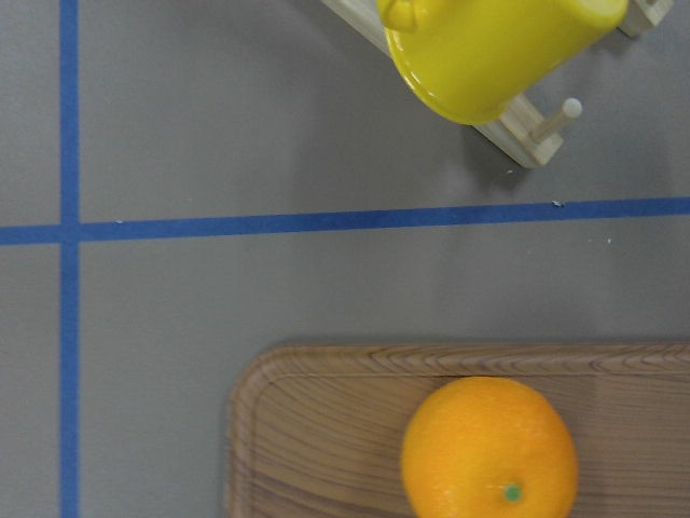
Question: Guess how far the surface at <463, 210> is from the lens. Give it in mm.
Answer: 276 millimeters.

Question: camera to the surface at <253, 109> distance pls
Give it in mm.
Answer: 274 millimeters.

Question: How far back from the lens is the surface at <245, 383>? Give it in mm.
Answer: 253 millimeters.

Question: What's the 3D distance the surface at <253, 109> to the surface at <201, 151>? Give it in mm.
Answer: 37 millimeters.

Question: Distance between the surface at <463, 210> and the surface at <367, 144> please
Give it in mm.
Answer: 64 millimeters.

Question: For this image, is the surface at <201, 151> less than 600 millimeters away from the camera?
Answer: Yes.

